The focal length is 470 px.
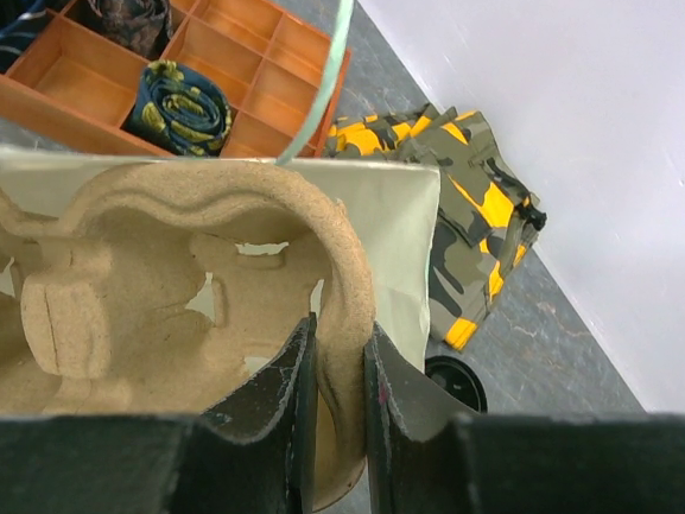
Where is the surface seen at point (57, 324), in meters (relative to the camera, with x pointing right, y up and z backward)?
(-0.092, -0.022, -0.149)

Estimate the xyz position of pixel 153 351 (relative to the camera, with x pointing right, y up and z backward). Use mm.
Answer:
(-68, -34, -167)

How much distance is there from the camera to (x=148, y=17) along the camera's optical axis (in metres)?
0.429

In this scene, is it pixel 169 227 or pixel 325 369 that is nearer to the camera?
pixel 325 369

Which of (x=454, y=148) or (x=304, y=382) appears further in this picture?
(x=454, y=148)

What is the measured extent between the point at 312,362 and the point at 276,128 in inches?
15.42

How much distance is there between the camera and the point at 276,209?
124 mm

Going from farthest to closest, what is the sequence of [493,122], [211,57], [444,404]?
[493,122] → [211,57] → [444,404]

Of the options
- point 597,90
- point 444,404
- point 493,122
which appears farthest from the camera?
point 493,122

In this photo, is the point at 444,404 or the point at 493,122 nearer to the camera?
the point at 444,404

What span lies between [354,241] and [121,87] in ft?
1.426

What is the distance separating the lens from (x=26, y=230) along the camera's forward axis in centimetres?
14.8

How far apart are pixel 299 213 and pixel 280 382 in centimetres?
4.4

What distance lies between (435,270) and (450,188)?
120mm

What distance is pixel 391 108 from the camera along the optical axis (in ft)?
2.105

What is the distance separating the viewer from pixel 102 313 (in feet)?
0.483

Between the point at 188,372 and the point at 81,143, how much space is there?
0.318 meters

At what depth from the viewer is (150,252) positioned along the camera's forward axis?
0.159 m

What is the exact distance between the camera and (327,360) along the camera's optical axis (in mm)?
122

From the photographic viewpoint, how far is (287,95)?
0.536m

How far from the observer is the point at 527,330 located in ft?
1.959

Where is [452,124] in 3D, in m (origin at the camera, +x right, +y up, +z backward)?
(0.147, 0.176, -0.617)

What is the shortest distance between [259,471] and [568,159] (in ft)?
2.122
